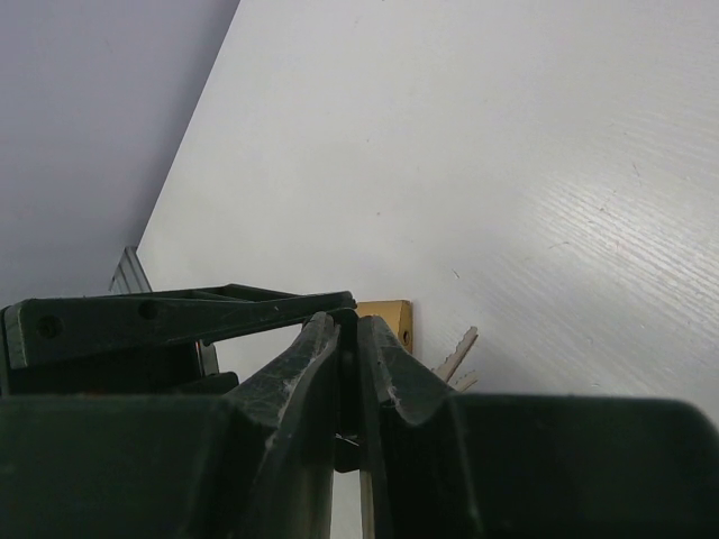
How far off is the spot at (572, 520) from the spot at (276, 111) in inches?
About 19.9 inches apart.

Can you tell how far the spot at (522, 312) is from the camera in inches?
Looks like 10.6 inches.

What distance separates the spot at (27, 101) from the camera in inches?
Roughly 21.7 inches.

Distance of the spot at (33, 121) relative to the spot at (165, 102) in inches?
roughly 6.6 inches

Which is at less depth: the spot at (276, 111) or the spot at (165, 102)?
the spot at (276, 111)

